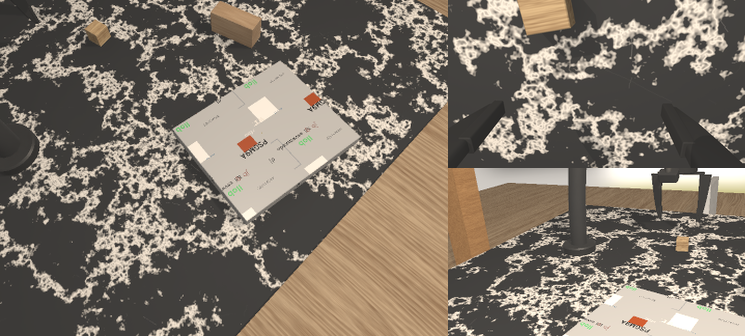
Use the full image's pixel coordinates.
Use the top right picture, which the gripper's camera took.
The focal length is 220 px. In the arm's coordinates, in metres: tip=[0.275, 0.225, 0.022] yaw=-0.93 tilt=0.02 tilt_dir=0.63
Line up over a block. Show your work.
Block: at (546, 15)
Going straight down, the gripper lands at: (588, 74)
Offset right in the image ~ -0.024 m
Offset up in the image ~ 0.050 m
Image right, in the arm's axes = (cos(yaw), sin(yaw)) = (cos(-0.93), sin(-0.93)) = (0.598, -0.802)
Image up, in the arm's axes = (-sin(yaw), cos(yaw)) = (0.802, 0.598)
Move = offset right * image right + offset up * image up = -0.024 * (0.598, -0.802) + 0.050 * (0.802, 0.598) = (0.026, 0.049) m
New position = tip + move = (0.275, 0.225) + (0.026, 0.049) = (0.301, 0.274) m
Length of the move = sqrt(0.026**2 + 0.049**2) = 0.055 m
Lined up to begin with (within 0.02 m)? 0.055 >= 0.02, so no
